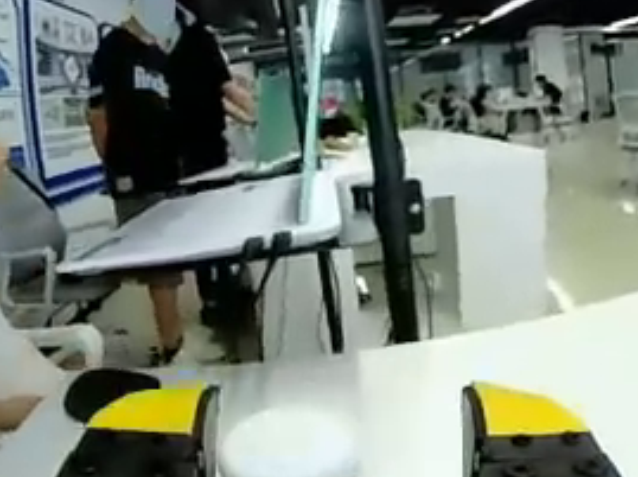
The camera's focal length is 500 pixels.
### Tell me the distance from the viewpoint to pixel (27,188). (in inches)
That's 81.4 in.

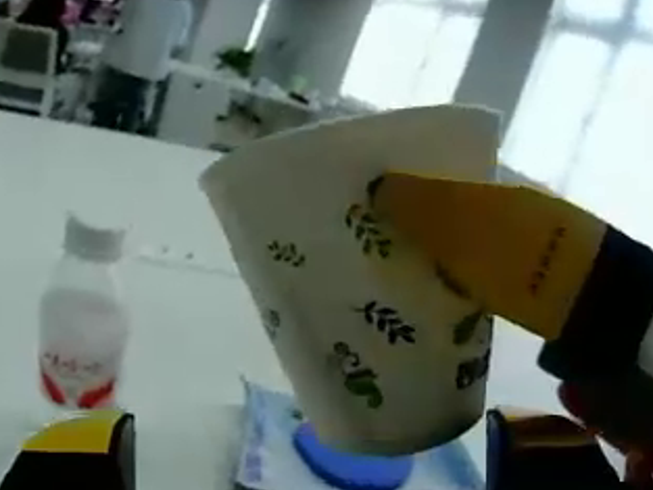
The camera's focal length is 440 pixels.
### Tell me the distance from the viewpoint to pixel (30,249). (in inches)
That's 16.8 in.

